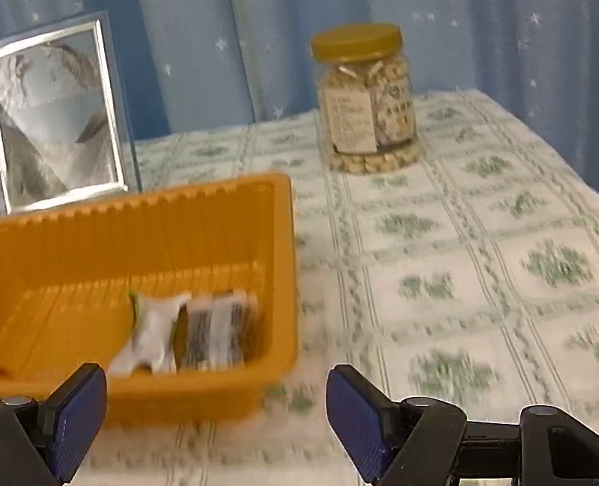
Question: How far back from the lens is point (285, 23) in centimetres?
Answer: 77.0cm

Question: please estimate depth for point (214, 221)
(Unit: centimetres)
Answer: 43.2cm

Question: How far is point (214, 221) from point (588, 406) in centimetres?
Answer: 29.8cm

Question: Measure point (463, 114) to point (183, 472), straight line. (Unit: centimetres)
Answer: 55.7cm

Question: Can you tell if point (463, 114) is more than 100cm away from the camera?
Answer: nope

Question: Camera-to-point (312, 102) range in centimetres?
Answer: 83.7cm

Question: Pick the farther one: point (174, 48) or point (183, 472).
Answer: point (174, 48)

